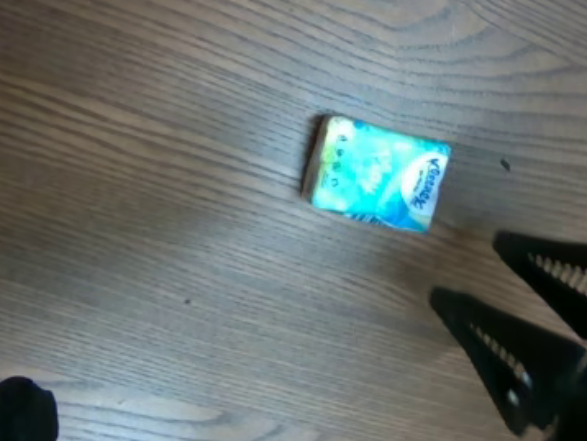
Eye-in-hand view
Tell me the actual length of the green-and-teal packet. Give it in centimeters. Roughly is fine.
=> 8 cm
how wide is the green-and-teal packet, more than 2.3 cm?
=> yes
I want to know how far the green-and-teal packet is from the camera. Give it in centimeters. Roughly is fine.
=> 30 cm
